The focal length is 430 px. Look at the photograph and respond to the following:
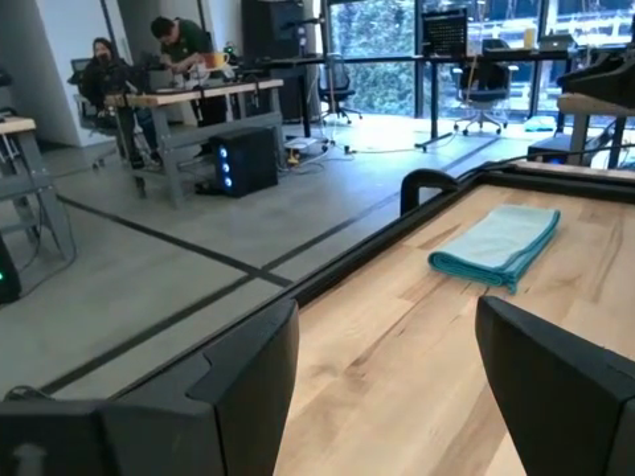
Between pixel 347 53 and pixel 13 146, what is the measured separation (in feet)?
12.224

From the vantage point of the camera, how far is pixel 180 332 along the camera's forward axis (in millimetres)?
1872

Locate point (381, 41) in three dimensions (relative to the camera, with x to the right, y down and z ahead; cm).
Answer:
(74.6, -226.5, 491.2)

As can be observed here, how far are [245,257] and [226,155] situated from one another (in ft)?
3.884

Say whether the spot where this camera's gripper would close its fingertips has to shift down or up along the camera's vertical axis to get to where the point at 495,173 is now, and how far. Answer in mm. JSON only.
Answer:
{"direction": "up", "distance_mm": 138}

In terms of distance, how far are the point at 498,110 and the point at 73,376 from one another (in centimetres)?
473.2

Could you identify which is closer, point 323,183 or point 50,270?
point 50,270

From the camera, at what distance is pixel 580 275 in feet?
1.493

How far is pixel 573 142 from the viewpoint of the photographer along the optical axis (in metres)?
1.814

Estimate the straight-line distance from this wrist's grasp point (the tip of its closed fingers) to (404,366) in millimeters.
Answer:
265

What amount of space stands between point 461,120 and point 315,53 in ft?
6.081

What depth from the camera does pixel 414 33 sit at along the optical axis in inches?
183.15

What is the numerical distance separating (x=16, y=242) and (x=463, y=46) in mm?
3956

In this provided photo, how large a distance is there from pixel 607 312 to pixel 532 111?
4938mm

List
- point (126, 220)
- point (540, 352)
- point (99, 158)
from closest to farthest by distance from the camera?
point (540, 352)
point (126, 220)
point (99, 158)

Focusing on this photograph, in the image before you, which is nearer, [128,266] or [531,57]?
[128,266]

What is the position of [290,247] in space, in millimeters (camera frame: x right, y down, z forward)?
(-155, 60, 2550)

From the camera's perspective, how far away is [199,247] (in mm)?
2678

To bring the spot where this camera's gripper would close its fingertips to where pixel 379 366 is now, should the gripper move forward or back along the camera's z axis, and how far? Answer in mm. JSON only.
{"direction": "forward", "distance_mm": 249}

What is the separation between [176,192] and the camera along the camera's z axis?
3423 millimetres

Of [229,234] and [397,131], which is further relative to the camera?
[397,131]

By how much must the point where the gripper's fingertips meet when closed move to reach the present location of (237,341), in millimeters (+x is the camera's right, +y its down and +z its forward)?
(-32, -1, -28)

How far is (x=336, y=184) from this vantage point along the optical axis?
3.605 metres

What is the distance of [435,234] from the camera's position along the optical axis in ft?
1.932

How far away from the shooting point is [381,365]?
35.7cm

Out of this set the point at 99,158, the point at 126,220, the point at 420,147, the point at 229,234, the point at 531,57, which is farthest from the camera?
the point at 99,158

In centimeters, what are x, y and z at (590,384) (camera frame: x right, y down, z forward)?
(4.1, 2.2, 6.1)
